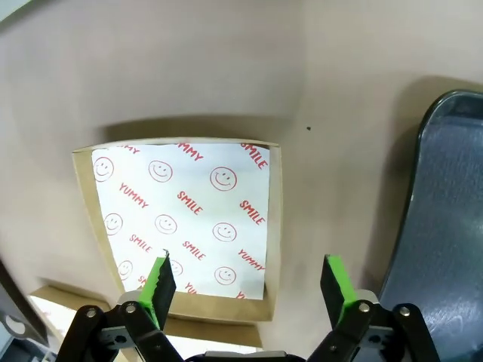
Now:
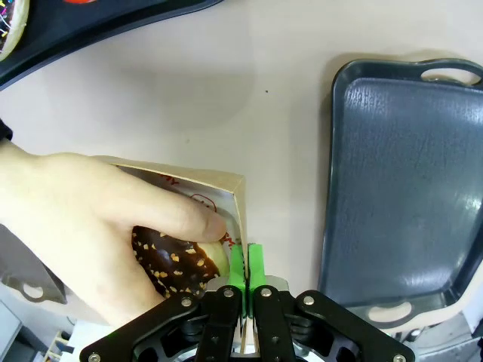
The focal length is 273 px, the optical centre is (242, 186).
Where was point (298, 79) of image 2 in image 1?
[361, 109]
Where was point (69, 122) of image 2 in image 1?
[26, 154]
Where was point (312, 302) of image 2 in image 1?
on the gripper
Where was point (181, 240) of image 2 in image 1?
out of view
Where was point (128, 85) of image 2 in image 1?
[95, 107]
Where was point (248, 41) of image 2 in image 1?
[285, 40]
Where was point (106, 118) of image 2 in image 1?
[68, 153]
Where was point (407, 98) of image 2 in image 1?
out of view
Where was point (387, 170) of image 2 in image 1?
[458, 238]
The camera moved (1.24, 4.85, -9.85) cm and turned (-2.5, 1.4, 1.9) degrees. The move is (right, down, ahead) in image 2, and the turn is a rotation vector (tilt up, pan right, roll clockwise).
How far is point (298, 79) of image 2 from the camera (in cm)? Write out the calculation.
Match in image 1: (361, 109)
Lens distortion: too large to triangulate
Depth by eye ~ 24.8 cm
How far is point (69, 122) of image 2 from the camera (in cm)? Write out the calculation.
Match in image 1: (26, 154)
Lens distortion: too large to triangulate
Depth by eye ~ 28.7 cm
